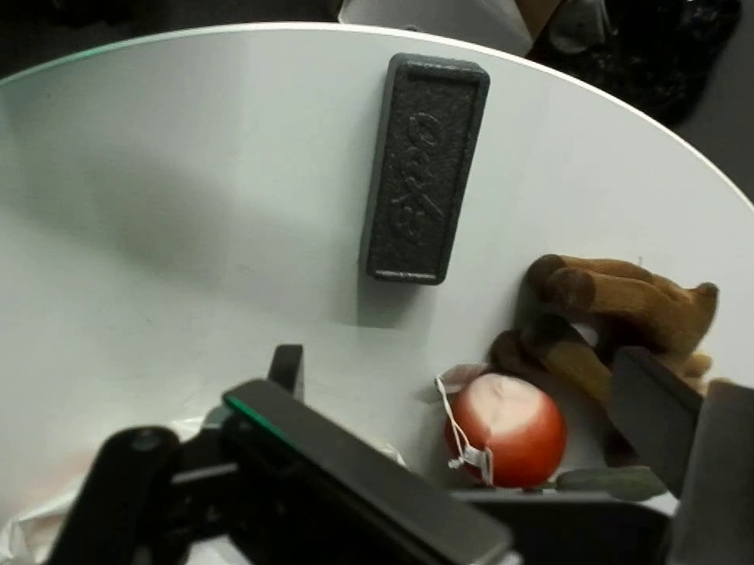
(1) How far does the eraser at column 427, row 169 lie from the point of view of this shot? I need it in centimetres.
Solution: 32.9 centimetres or so.
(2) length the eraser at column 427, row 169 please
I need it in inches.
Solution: It's about 5.1 inches long.
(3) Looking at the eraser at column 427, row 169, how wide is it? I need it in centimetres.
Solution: About 5.4 centimetres across.
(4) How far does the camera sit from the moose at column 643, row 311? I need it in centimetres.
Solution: Estimated at 35.4 centimetres.
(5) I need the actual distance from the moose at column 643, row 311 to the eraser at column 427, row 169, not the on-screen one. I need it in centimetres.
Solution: Around 16.1 centimetres.
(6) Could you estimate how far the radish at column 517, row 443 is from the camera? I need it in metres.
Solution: Roughly 0.374 metres.
